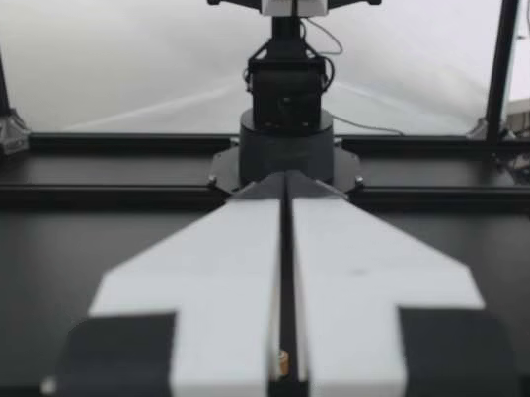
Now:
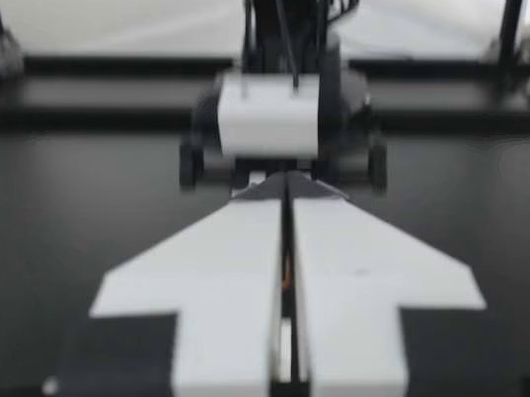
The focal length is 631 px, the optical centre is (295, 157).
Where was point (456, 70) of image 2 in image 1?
[445, 148]
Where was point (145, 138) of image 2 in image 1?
[144, 216]
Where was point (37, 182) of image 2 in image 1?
[38, 260]
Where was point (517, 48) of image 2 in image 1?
[503, 125]
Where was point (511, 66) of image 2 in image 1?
[498, 142]
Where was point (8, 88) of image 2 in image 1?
[13, 168]
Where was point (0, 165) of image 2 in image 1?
[3, 244]
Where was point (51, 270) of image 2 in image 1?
[51, 350]
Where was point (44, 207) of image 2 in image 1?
[45, 286]
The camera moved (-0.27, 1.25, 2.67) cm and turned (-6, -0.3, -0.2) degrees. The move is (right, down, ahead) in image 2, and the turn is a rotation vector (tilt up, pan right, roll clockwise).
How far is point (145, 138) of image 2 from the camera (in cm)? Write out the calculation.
Same point in image 1: (144, 216)
Lens distortion: small
With the camera's turn undone = (144, 216) rotated by (6, 0.3, 0.2) degrees = (148, 149)
Disparity in y = 149 - 138 = 11 px
Pixels from centre = 149 - 157 = -8 px
Depth = (focal length * move down - pixels from centre * move ahead) / disparity = (631 * 1.25 - (-8) * 2.67) / 11 = (788.75 - (-21.36)) / 11 = 810.11 / 11 = 73.6 cm
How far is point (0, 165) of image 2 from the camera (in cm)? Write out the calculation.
Same point in image 1: (3, 244)
Lens distortion: small
With the camera's turn undone = (3, 244) rotated by (6, 0.3, 0.2) degrees = (9, 176)
Disparity in y = 176 - 165 = 11 px
Pixels from centre = 176 - 157 = 19 px
Depth = (focal length * move down - pixels from centre * move ahead) / disparity = (631 * 1.25 - 19 * 2.67) / 11 = (788.75 - 50.73) / 11 = 738.02 / 11 = 67.1 cm
